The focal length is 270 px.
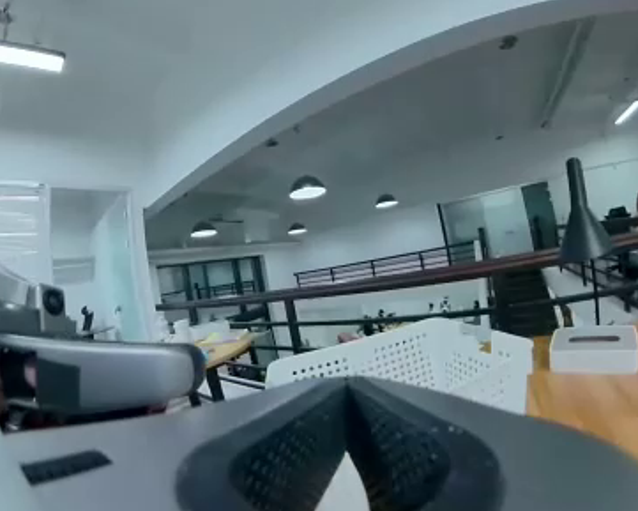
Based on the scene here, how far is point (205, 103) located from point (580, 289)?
16.550 feet

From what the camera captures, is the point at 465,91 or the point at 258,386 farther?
the point at 465,91

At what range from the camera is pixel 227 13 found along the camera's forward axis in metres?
1.93

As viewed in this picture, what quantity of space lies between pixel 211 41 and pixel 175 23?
385 mm

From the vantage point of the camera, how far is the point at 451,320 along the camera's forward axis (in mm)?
465

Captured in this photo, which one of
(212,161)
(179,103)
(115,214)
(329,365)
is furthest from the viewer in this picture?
(115,214)

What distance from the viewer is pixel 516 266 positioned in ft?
3.17

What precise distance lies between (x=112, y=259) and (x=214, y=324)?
2516 mm

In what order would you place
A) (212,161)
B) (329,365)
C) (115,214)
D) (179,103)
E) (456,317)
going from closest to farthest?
(329,365) < (456,317) < (212,161) < (179,103) < (115,214)

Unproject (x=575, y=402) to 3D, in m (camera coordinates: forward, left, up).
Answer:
(0.345, -0.489, -0.297)

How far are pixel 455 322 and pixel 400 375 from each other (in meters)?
0.15

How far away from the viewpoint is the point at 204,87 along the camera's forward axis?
218.8cm

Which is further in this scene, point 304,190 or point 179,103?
point 304,190

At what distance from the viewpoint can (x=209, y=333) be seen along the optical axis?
1770 mm

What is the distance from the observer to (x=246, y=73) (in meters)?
1.83

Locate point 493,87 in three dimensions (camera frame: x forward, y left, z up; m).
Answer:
(3.094, -2.601, 2.560)

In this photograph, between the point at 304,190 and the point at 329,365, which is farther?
the point at 304,190

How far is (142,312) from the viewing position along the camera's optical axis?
2737 millimetres

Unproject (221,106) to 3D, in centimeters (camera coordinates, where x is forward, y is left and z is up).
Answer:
(201.8, 83.9, 123.5)

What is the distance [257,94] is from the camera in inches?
69.32

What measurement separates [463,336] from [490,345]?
66 mm

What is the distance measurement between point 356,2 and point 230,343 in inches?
87.91

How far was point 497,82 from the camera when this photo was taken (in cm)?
298.1
